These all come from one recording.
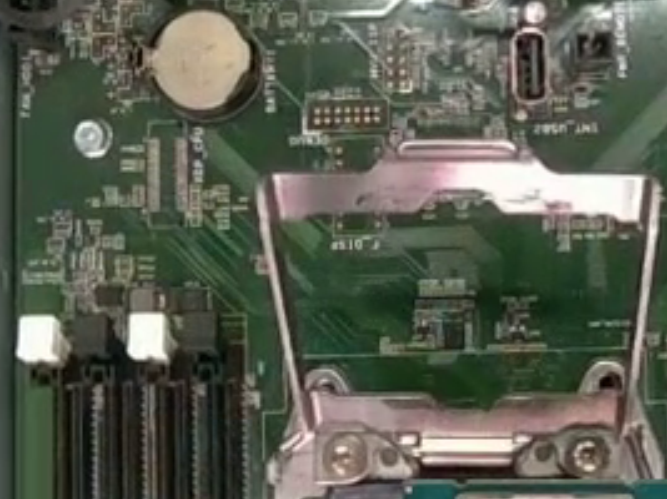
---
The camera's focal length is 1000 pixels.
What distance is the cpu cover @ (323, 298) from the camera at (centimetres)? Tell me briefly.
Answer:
Roughly 20.0 centimeters from the viewpoint.
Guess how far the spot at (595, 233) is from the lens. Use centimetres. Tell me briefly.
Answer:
I'd estimate 19.1 centimeters.
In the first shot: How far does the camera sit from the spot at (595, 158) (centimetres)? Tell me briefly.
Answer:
Estimated at 19.2 centimeters.
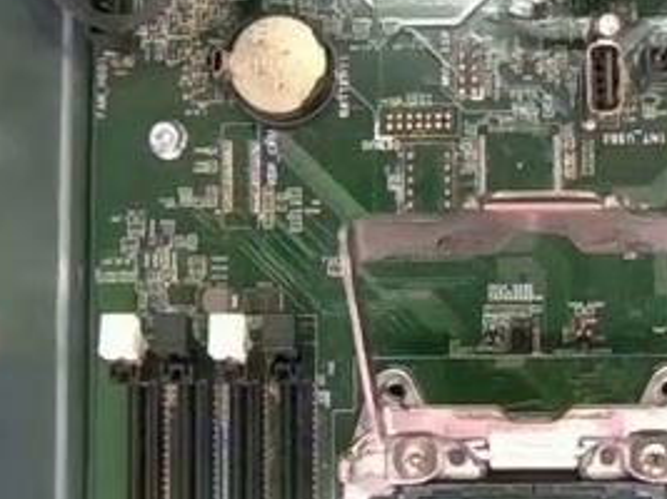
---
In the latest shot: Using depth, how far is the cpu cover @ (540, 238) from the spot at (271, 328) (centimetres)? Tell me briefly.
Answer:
About 5.6 centimeters apart.
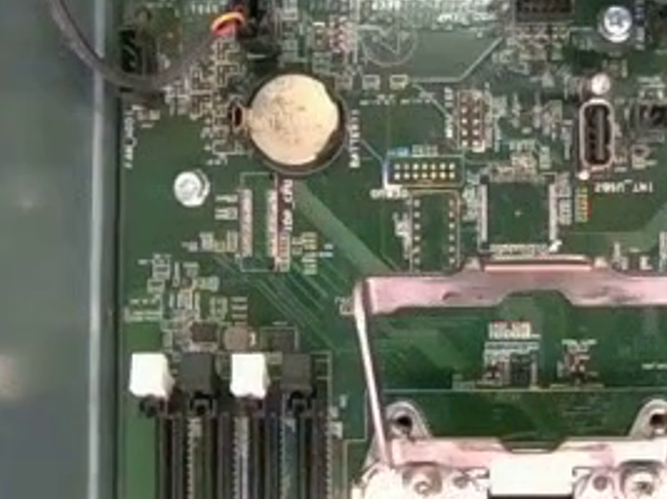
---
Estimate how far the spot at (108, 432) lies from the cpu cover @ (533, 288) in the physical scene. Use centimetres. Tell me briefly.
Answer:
10.8 centimeters or so.
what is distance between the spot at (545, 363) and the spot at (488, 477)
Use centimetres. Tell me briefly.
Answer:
That's roughly 2.7 centimeters.
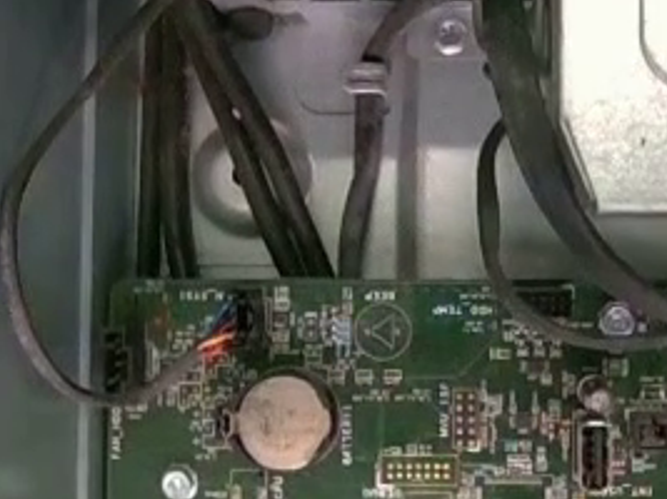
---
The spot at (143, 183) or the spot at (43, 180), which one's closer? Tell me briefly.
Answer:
the spot at (43, 180)
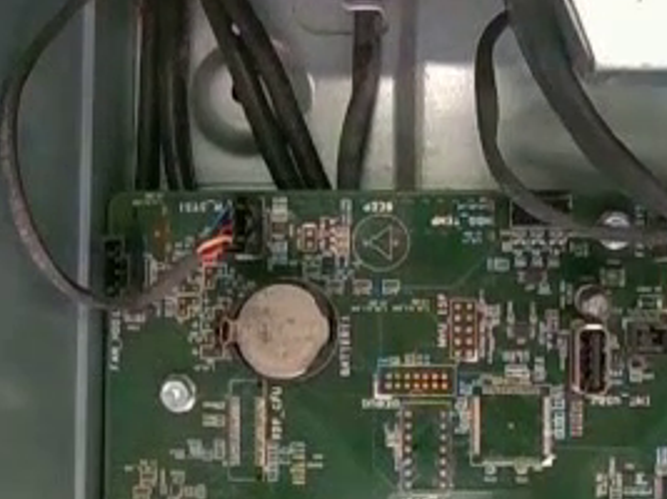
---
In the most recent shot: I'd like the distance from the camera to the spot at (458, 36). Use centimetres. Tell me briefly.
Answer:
Close to 22.9 centimeters.
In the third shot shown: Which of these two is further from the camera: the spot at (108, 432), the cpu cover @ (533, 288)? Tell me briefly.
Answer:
The spot at (108, 432) lies farther out.
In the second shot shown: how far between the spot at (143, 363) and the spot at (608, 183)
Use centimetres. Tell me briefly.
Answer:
I'd say 9.7 centimeters.
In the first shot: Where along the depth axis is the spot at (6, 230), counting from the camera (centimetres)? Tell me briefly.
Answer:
Its depth is about 21.0 centimeters.
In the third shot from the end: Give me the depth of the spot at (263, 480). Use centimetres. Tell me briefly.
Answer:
21.7 centimeters or so.
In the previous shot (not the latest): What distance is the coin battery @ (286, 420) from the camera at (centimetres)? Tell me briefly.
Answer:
Roughly 21.2 centimeters from the viewpoint.
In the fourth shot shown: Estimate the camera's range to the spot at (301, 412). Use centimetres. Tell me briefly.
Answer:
Approximately 21.2 centimeters.
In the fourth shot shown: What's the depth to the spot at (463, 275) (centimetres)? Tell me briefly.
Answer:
I'd say 22.6 centimeters.
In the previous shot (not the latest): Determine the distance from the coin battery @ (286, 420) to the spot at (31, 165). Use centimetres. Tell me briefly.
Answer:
About 7.1 centimeters apart.
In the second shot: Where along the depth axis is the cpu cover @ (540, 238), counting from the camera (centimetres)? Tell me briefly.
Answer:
Close to 19.6 centimeters.
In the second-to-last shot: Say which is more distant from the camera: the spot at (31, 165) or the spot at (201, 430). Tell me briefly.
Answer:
I'd go with the spot at (201, 430).
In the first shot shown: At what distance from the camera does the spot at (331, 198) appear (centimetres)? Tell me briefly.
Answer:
Estimated at 20.0 centimeters.
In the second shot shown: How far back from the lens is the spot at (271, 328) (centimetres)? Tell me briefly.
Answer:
I'd say 18.9 centimeters.
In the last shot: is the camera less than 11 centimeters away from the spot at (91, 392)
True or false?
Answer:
False.
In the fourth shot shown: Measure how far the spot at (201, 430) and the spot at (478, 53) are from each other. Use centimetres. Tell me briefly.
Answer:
10.4 centimeters or so.
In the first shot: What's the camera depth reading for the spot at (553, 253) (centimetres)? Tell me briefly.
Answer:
Looks like 19.2 centimeters.
